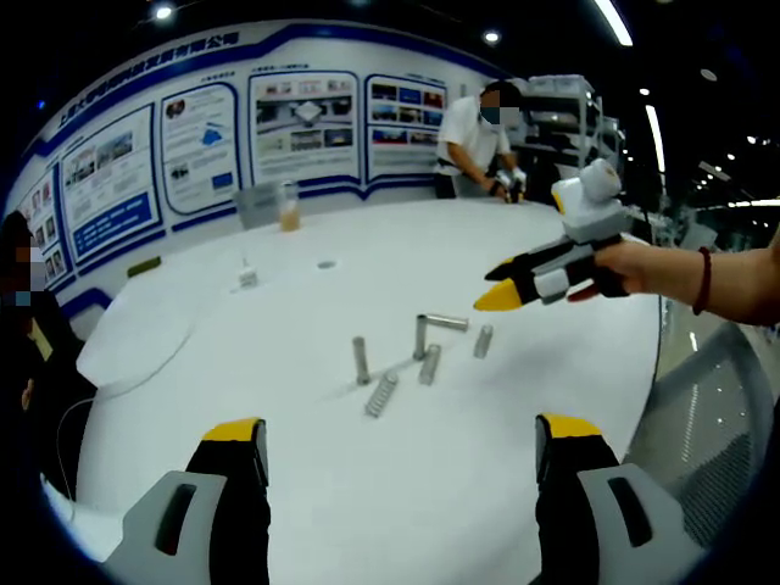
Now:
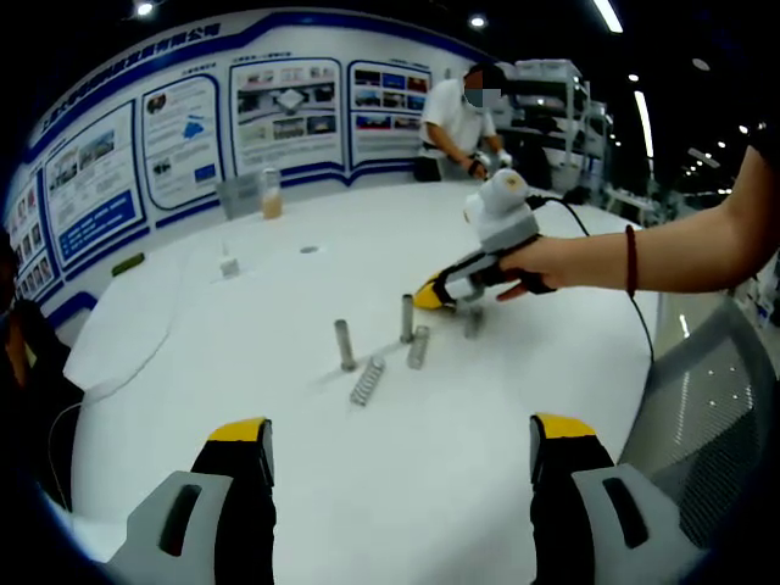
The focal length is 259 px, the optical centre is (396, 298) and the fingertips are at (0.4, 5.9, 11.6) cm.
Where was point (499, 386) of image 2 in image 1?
[507, 403]
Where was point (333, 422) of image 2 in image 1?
[345, 432]
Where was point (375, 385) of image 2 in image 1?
[389, 398]
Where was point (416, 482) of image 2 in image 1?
[423, 488]
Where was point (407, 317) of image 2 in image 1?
[420, 336]
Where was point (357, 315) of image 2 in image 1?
[373, 332]
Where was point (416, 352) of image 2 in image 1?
[427, 369]
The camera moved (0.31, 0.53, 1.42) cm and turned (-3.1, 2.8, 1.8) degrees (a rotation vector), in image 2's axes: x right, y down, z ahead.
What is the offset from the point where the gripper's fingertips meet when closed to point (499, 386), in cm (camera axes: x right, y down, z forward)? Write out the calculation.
Same point in image 1: (507, 403)
Lens distortion: too large to triangulate
Depth by eye ≈ 22.8 cm
Right of the camera ≈ 10.0 cm
Down from the camera ≈ 8.6 cm
From the fingertips = (right, down, depth) − fingertips = (10.0, 8.6, 22.8) − (0.4, 5.9, 11.6) = (9.6, 2.7, 11.2) cm
Between the fingers? no
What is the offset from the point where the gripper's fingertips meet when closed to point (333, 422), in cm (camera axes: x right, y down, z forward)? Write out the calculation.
Same point in image 1: (345, 432)
Lens distortion: too large to triangulate
Depth by eye ≈ 20.2 cm
Right of the camera ≈ -5.5 cm
Down from the camera ≈ 10.8 cm
From the fingertips = (right, down, depth) − fingertips = (-5.5, 10.8, 20.2) − (0.4, 5.9, 11.6) = (-5.9, 4.9, 8.6) cm
Between the fingers? no
